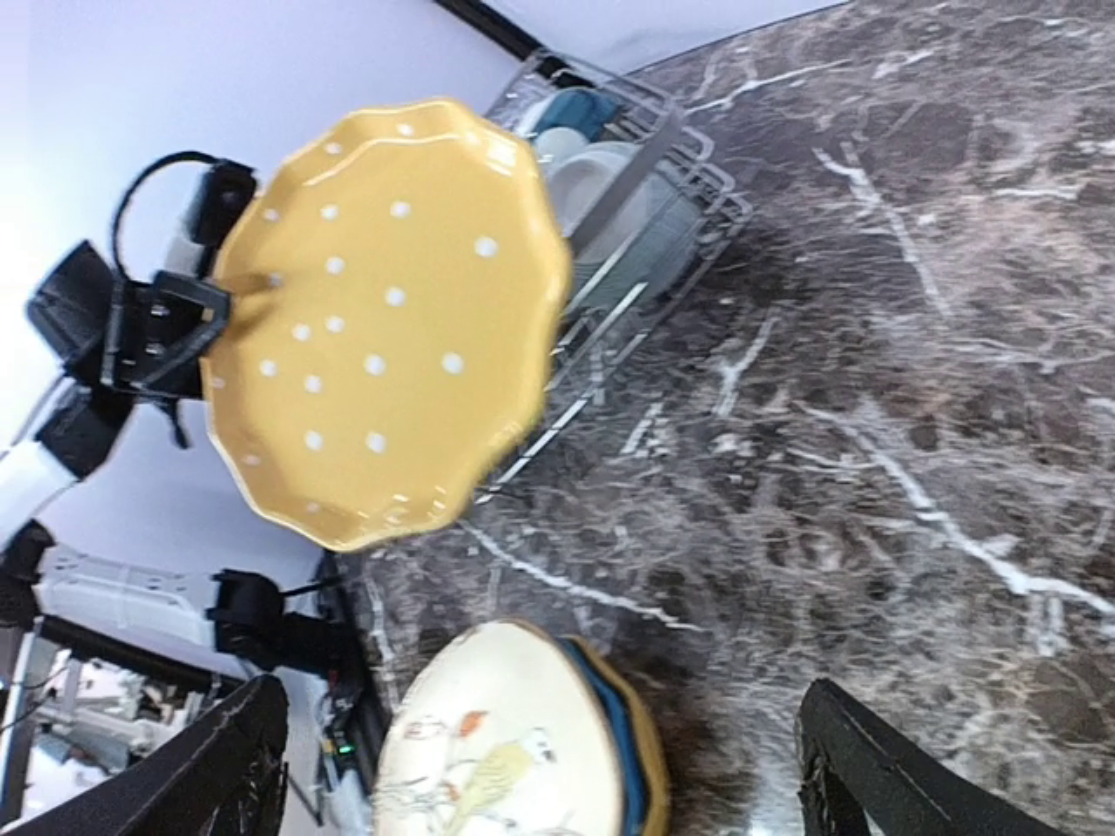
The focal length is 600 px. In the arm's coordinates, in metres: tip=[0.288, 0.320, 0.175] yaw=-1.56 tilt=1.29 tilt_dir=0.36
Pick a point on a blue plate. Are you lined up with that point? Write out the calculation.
Blue plate: at (614, 704)
Where the gripper would land if it went straight down: (883, 738)
Gap right in the picture ≈ -0.107 m
Gap up in the picture ≈ 0.037 m
Picture right, in the arm's axes = (cos(yaw), sin(yaw)) = (cos(-1.56), sin(-1.56)) = (0.011, -1.000)
Picture up, in the arm's axes = (-sin(yaw), cos(yaw)) = (1.000, 0.011)
Move = gap right × picture right + gap up × picture up = -0.107 × (0.011, -1.000) + 0.037 × (1.000, 0.011) = (0.036, 0.107) m
Target = tip + move = (0.288, 0.320) + (0.036, 0.107) = (0.324, 0.427) m
Length of the move = √(0.036² + 0.107²) = 0.113 m
Lined up (within 0.02 m)? 0.113 ≥ 0.02, so no
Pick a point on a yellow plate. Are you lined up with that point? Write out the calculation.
Yellow plate: at (396, 269)
Where the gripper would land if it went straight down: (883, 738)
Gap right in the picture ≈ -0.073 m
Gap up in the picture ≈ 0.184 m
Picture right, in the arm's axes = (cos(yaw), sin(yaw)) = (cos(-1.56), sin(-1.56)) = (0.011, -1.000)
Picture up, in the arm's axes = (-sin(yaw), cos(yaw)) = (1.000, 0.011)
Move = gap right × picture right + gap up × picture up = -0.073 × (0.011, -1.000) + 0.184 × (1.000, 0.011) = (0.183, 0.075) m
Target = tip + move = (0.288, 0.320) + (0.183, 0.075) = (0.471, 0.395) m
Length of the move = √(0.183² + 0.075²) = 0.198 m
Lined up (within 0.02 m)? 0.198 ≥ 0.02, so no
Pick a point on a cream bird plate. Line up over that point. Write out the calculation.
Cream bird plate: at (497, 749)
Where the gripper would land if it went straight down: (883, 738)
Gap right in the picture ≈ -0.192 m
Gap up in the picture ≈ 0.025 m
Picture right, in the arm's axes = (cos(yaw), sin(yaw)) = (cos(-1.56), sin(-1.56)) = (0.011, -1.000)
Picture up, in the arm's axes = (-sin(yaw), cos(yaw)) = (1.000, 0.011)
Move = gap right × picture right + gap up × picture up = -0.192 × (0.011, -1.000) + 0.025 × (1.000, 0.011) = (0.023, 0.192) m
Target = tip + move = (0.288, 0.320) + (0.023, 0.192) = (0.311, 0.512) m
Length of the move = √(0.023² + 0.192²) = 0.193 m
Lined up already (within 0.02 m)? 0.193 ≥ 0.02, so no
